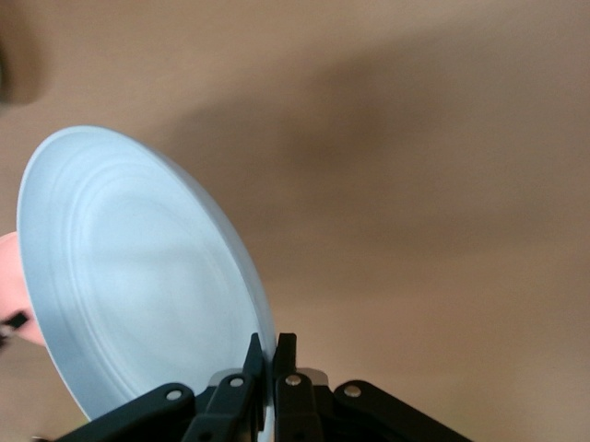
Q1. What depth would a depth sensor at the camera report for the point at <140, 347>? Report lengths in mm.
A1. 224 mm.

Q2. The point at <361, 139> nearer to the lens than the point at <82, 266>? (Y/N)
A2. N.

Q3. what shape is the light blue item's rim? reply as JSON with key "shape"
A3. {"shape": "round"}

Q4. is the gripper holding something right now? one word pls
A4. Yes

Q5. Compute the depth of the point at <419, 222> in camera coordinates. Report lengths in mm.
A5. 349 mm.

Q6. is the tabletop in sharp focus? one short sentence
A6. No, the tabletop looks blurry.

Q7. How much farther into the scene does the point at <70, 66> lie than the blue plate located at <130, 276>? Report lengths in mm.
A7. 164 mm.

